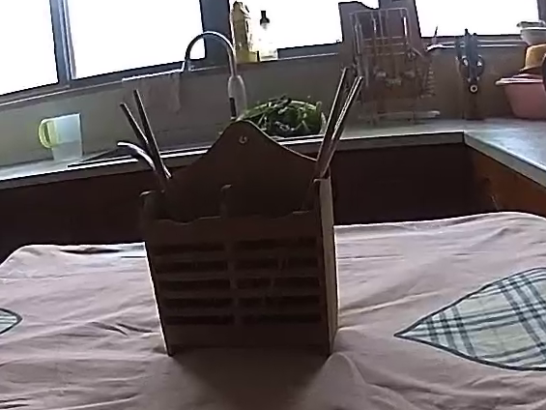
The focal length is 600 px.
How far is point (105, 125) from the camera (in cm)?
216.6
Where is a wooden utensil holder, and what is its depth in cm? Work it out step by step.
Location: (242, 278)
Edges: (143, 201), (334, 217)
Span in the image = sqrt((334 - 143)^2 + (217 - 201)^2) = 192 px
Real span: about 15.4 cm
Distance from the camera = focal length * real span / span in the image = 600 * 15.4 / 192 = 48.1 cm
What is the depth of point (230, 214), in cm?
45.6
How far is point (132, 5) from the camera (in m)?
2.241
